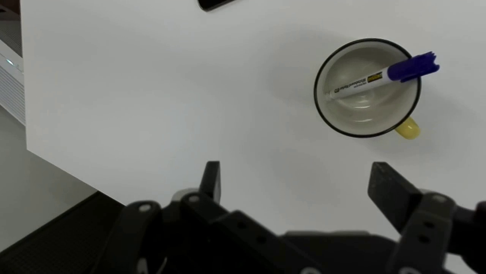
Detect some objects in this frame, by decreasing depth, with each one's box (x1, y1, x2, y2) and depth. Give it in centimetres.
- white vented appliance: [0, 5, 25, 125]; 97.2 cm
- white mug: [314, 38, 421, 139]; 33.5 cm

